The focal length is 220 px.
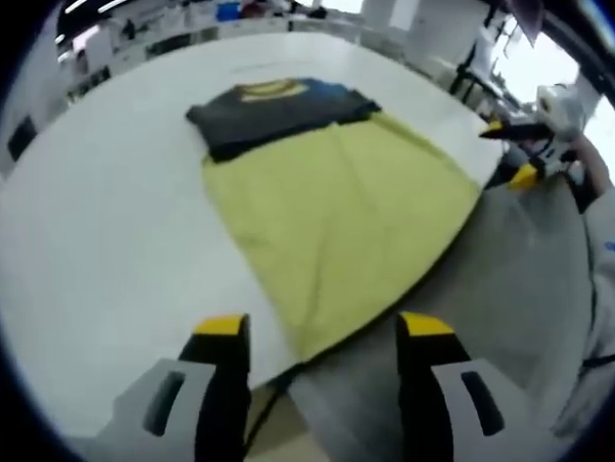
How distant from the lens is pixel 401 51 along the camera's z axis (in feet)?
7.41

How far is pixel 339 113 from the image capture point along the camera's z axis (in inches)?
12.48

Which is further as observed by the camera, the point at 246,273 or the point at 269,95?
the point at 269,95

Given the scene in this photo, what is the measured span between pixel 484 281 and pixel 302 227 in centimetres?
23.9

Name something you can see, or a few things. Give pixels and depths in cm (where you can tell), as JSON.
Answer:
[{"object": "yellow template", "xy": [345, 211], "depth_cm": 22.3}, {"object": "dark folded garment", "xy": [278, 108], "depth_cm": 31.2}, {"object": "big round white table", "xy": [109, 221]}]

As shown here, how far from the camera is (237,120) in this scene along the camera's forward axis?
276 millimetres

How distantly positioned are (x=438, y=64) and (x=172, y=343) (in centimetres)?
270.9

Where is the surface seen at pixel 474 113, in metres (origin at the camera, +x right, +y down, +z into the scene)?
(0.611, -0.433, 0.537)

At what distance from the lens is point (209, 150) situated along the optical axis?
23.5cm

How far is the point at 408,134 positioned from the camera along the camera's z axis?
320 millimetres

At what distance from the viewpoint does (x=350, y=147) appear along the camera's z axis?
0.926ft

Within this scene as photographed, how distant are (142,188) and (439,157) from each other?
1.471ft

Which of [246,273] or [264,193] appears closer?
[246,273]

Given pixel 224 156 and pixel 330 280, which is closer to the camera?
pixel 330 280

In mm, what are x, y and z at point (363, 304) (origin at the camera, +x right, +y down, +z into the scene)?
(47, 63, 176)

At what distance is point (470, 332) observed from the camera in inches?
6.69

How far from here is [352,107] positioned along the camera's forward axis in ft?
1.07

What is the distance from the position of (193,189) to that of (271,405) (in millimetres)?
227
